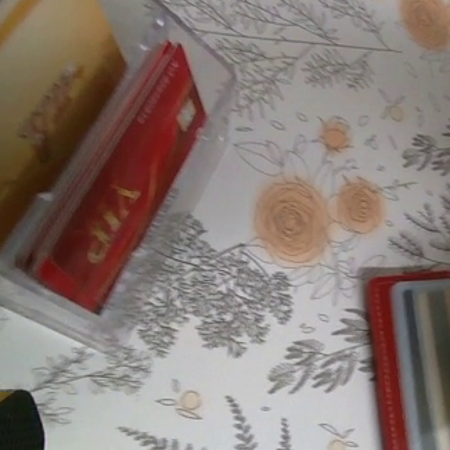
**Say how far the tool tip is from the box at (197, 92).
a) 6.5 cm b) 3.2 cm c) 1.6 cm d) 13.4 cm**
d)

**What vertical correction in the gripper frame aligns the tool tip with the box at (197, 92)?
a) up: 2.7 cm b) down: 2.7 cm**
a)

